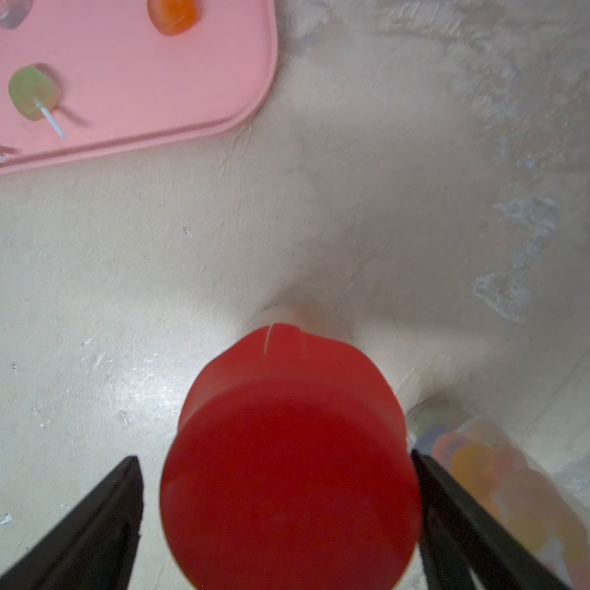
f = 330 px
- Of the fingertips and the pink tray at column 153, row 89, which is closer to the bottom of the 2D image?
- the fingertips
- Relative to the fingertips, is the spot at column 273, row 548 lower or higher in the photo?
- lower
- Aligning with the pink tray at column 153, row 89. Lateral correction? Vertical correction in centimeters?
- 6.5 centimeters left and 9.9 centimeters up
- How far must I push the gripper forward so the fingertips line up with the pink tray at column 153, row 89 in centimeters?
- 13.0 centimeters
